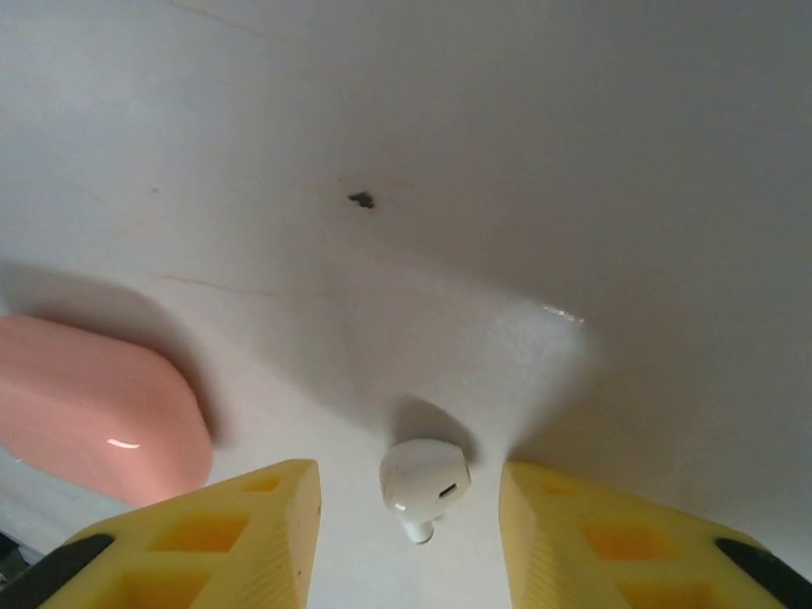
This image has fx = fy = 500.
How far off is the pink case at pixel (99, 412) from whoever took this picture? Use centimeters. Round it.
10 centimeters

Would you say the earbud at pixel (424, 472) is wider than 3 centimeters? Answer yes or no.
no

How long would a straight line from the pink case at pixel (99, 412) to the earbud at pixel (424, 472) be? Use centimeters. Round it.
7 centimeters

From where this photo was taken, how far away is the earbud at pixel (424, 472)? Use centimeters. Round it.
9 centimeters

